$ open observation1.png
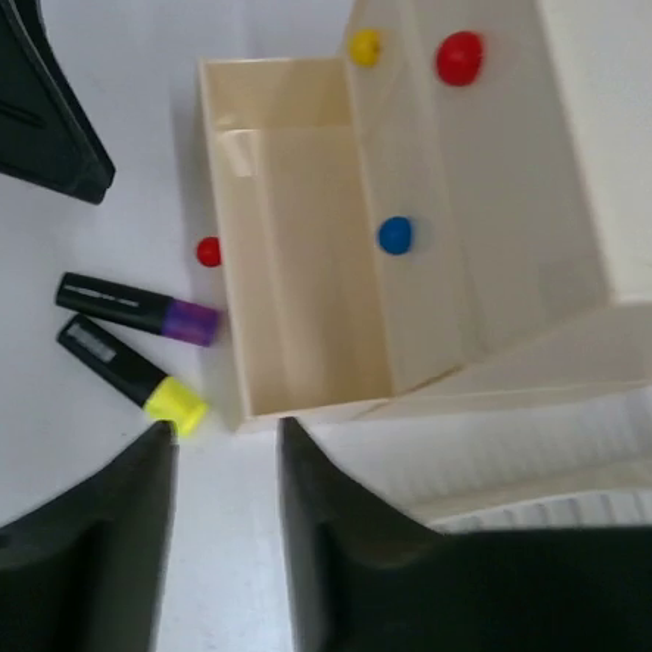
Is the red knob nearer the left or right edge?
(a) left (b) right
(b)
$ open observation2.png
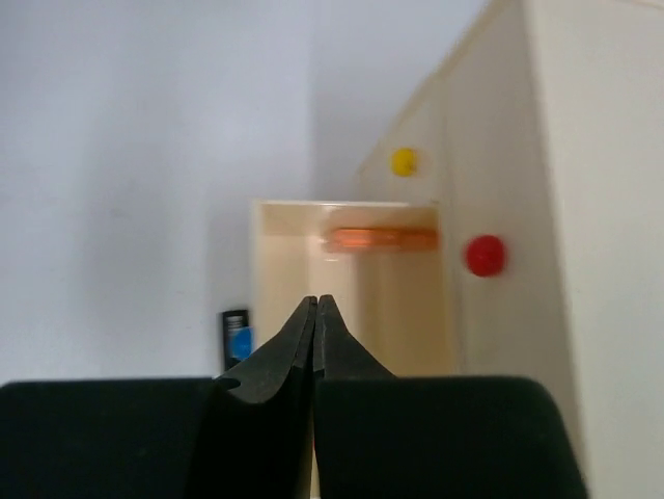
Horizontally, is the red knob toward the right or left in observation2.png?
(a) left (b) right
(b)
